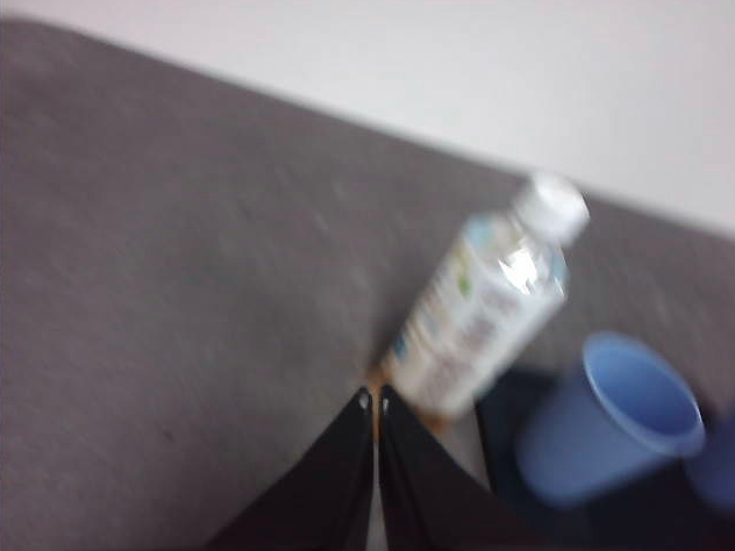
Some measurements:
The camera is separated from point (187, 537) by 0.291 meters.
distance from point (375, 128) to point (556, 123) is roughly 0.254 meters
Of point (375, 128) and point (463, 330), the one in front from the camera's view is point (463, 330).
The distance separating point (556, 467) and point (241, 424) is roughly 0.212 meters.
From the lens, point (556, 467) is about 0.355 meters away.
